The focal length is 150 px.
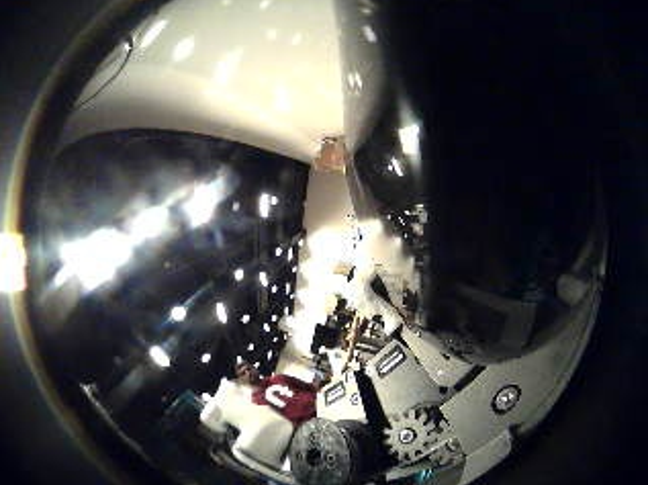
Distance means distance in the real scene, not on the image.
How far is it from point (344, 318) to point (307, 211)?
4.595m

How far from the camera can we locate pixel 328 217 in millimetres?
5609

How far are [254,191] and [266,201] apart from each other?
1.535ft

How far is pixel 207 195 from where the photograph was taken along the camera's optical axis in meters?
2.626

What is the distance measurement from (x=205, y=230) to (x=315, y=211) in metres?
3.867

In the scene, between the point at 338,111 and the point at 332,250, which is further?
the point at 332,250

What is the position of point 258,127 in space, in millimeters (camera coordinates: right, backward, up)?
(-975, -1853, 1696)

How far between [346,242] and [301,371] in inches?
239.06

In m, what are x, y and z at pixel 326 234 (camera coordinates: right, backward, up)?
(0.076, -5.693, 0.299)

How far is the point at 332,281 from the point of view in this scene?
5691 mm

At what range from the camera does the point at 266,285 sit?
5169 millimetres

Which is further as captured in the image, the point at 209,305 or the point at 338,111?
the point at 209,305

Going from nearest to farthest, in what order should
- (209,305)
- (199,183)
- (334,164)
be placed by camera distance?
1. (334,164)
2. (199,183)
3. (209,305)

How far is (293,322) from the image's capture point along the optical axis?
6440 mm

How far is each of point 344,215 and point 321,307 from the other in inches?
143.68

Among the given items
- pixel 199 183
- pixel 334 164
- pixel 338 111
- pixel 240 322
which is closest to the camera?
pixel 338 111

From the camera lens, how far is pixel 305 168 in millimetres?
5551

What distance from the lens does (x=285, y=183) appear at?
4.765m

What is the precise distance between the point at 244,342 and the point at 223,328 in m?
1.462

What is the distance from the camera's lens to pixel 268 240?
4747 millimetres

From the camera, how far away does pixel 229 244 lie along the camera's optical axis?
345.2 cm

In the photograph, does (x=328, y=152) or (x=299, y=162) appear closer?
(x=328, y=152)

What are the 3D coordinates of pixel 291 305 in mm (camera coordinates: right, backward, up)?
(-1452, -6586, -2833)
